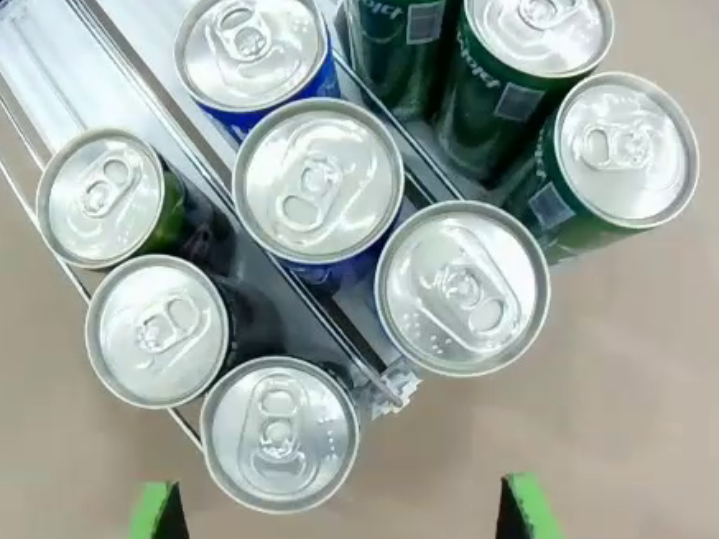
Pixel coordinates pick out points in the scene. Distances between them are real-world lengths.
| spatial distance the spot at pixel <40, 30> to the spot at pixel <420, 474> | 368 millimeters |
| which farther the spot at pixel <420, 474> vs the spot at pixel <552, 79> | the spot at pixel <420, 474> |
| the spot at pixel <647, 464> ↔ the spot at pixel <275, 314> distance | 228 millimeters |
| range to the spot at pixel <275, 314> | 310 millimeters |
| spatial distance the spot at pixel <552, 79> to the spot at pixel <407, 125> | 140 millimeters |
| the spot at pixel <369, 459> distance from lens | 305 millimeters |
| the spot at pixel <407, 125> range from camera | 311 millimeters |
| the spot at pixel <40, 30> depth (from camera) | 334 millimeters |
